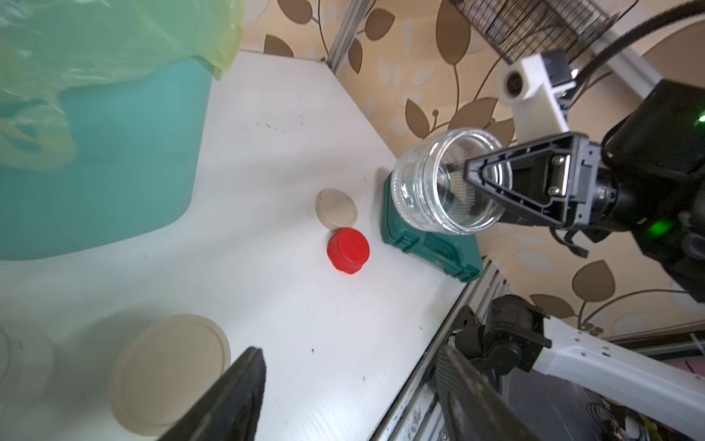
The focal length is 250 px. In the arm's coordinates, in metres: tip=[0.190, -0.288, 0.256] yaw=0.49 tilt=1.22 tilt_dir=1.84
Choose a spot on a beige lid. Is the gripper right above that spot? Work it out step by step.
Beige lid: at (174, 360)
Where the gripper would land: (231, 405)
Offset right in the picture ≈ -0.063 m
Offset up in the picture ≈ 0.021 m
Picture right, in the arm's axes = (cos(yaw), sin(yaw)) = (cos(0.49), sin(0.49)) = (0.882, 0.471)
Picture up, in the arm's axes = (-sin(yaw), cos(yaw)) = (-0.471, 0.882)
Move = offset right × picture right + offset up × picture up = -0.063 × (0.882, 0.471) + 0.021 × (-0.471, 0.882) = (-0.065, -0.011) m
Goal = tip + move = (0.190, -0.288) + (-0.065, -0.011) = (0.125, -0.299) m
Length of the move = √((-0.065)² + (-0.011)²) = 0.066 m
Lined up (within 0.02 m)? 0.066 ≥ 0.02, so no
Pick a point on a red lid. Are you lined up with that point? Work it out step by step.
Red lid: at (349, 247)
Where the gripper would land: (231, 405)
Offset right in the picture ≈ 0.117 m
Offset up in the picture ≈ 0.200 m
Picture right, in the arm's axes = (cos(yaw), sin(yaw)) = (cos(0.49), sin(0.49)) = (0.882, 0.471)
Picture up, in the arm's axes = (-sin(yaw), cos(yaw)) = (-0.471, 0.882)
Move = offset right × picture right + offset up × picture up = 0.117 × (0.882, 0.471) + 0.200 × (-0.471, 0.882) = (0.009, 0.232) m
Goal = tip + move = (0.190, -0.288) + (0.009, 0.232) = (0.199, -0.056) m
Length of the move = √(0.009² + 0.232²) = 0.232 m
Lined up (within 0.02 m)? 0.232 ≥ 0.02, so no
